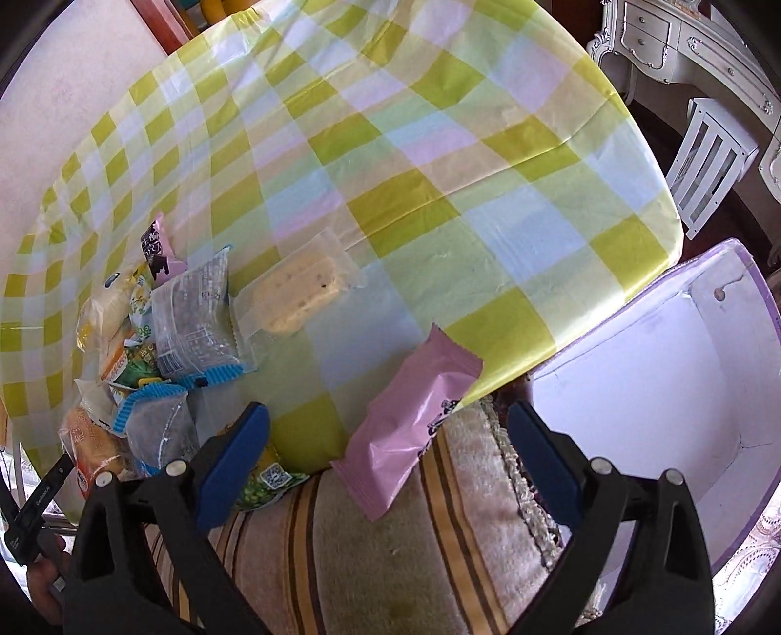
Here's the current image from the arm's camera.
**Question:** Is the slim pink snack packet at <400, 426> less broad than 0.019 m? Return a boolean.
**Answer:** False

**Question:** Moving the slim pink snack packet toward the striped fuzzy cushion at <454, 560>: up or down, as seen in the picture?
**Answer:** Down.

